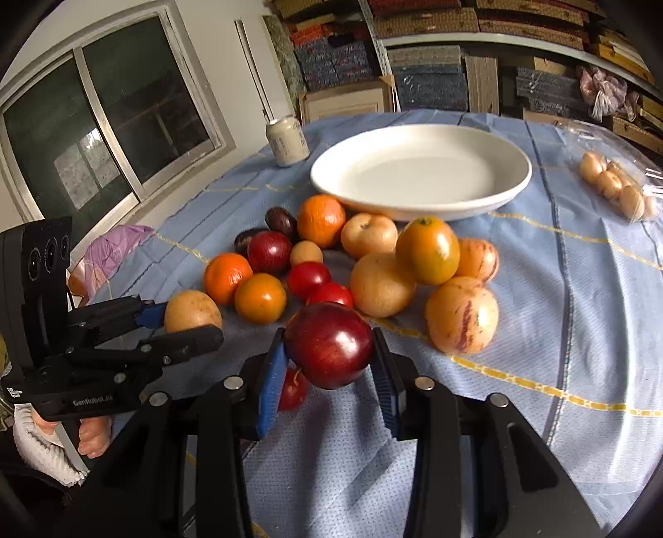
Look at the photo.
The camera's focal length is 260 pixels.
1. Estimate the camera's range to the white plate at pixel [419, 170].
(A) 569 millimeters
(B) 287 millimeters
(B) 287 millimeters
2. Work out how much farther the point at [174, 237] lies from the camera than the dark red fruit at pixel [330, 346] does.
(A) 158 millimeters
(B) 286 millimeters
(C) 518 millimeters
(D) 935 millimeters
(B) 286 millimeters
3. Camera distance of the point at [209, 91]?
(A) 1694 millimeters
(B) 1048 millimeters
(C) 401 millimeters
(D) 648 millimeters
(B) 1048 millimeters
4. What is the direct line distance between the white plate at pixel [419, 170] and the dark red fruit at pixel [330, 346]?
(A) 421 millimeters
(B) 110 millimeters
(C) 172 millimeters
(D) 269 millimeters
(D) 269 millimeters
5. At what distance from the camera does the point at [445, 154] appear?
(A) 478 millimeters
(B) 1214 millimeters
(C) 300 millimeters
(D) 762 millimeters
(C) 300 millimeters
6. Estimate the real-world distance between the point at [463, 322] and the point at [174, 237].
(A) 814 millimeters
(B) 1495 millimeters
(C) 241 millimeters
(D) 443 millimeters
(D) 443 millimeters
